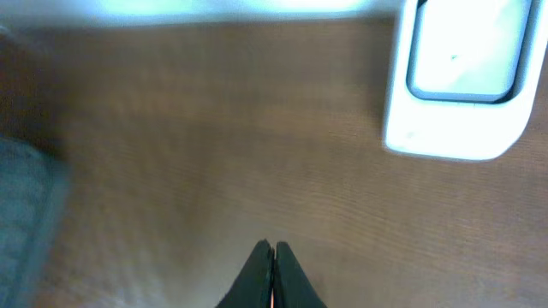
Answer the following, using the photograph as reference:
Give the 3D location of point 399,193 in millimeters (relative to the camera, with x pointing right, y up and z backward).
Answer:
(119, -38, -259)

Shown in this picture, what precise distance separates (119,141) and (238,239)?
230 mm

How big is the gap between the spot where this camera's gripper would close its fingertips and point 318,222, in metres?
0.19

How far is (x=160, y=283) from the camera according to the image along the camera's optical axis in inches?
12.68

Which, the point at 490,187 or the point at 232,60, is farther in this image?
the point at 232,60

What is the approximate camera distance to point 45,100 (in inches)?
18.62

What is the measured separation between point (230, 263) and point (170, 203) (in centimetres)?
10.7

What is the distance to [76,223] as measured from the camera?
1.269 ft

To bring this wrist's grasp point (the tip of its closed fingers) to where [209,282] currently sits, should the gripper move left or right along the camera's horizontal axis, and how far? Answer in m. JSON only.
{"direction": "left", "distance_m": 0.068}

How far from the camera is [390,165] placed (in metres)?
0.27

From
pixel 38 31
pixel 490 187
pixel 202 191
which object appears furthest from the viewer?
pixel 38 31

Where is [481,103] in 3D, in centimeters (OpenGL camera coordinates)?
(14.9, 3.5, -19.5)

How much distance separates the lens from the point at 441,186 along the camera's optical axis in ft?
0.81

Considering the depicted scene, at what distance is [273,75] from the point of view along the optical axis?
0.33 m

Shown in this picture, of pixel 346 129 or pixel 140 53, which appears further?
pixel 140 53

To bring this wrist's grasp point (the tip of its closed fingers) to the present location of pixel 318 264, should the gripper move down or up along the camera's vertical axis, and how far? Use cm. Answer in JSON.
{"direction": "down", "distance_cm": 7.4}

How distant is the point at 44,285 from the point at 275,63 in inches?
17.15

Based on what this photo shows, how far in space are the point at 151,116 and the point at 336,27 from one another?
265 mm

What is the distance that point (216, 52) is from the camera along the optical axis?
14.57 inches

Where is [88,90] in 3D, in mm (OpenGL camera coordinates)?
(-293, 101, -441)

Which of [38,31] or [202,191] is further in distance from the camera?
[38,31]

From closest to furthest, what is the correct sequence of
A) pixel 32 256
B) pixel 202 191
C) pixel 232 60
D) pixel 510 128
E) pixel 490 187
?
pixel 510 128 → pixel 490 187 → pixel 202 191 → pixel 232 60 → pixel 32 256

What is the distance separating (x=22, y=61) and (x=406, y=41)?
661 mm

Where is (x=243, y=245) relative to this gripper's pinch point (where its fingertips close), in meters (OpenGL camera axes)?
(-0.030, -0.065, -0.204)

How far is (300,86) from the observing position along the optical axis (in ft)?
1.04

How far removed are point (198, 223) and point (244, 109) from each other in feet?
0.48

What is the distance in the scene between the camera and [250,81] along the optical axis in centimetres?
34.2
